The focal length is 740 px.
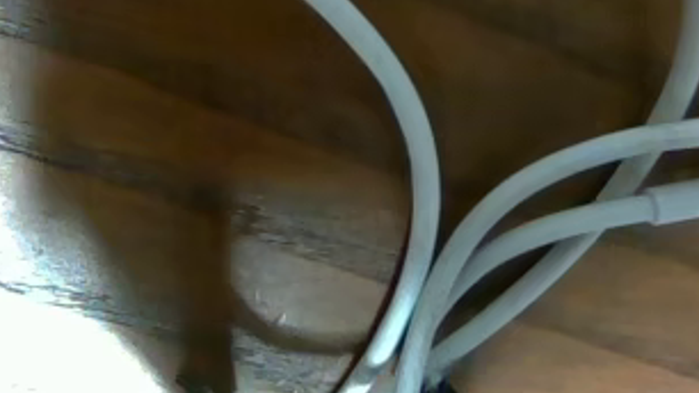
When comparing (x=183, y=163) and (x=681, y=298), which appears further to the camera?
(x=681, y=298)

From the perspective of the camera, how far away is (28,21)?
68 millimetres

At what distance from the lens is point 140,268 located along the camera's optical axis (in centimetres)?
8.3

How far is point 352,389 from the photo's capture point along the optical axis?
0.318ft

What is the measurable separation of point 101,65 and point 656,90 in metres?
0.060

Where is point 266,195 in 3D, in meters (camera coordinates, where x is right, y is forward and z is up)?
(-0.009, 0.081, 0.000)

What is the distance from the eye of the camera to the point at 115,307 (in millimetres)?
85

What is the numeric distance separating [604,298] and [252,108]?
52 millimetres

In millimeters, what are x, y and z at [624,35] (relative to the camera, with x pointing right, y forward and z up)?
(29, 80, 17)

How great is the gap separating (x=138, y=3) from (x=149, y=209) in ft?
0.074

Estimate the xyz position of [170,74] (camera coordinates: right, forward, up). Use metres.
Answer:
(-0.018, 0.073, 0.012)

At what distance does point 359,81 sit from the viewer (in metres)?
0.077

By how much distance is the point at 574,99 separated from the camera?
0.083 meters

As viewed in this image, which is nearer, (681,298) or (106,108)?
(106,108)

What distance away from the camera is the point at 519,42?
78 millimetres

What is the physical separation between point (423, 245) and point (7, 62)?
0.049m

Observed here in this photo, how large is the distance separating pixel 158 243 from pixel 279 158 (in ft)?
0.055

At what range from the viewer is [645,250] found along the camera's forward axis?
0.095 m

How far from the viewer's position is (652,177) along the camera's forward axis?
3.47 inches
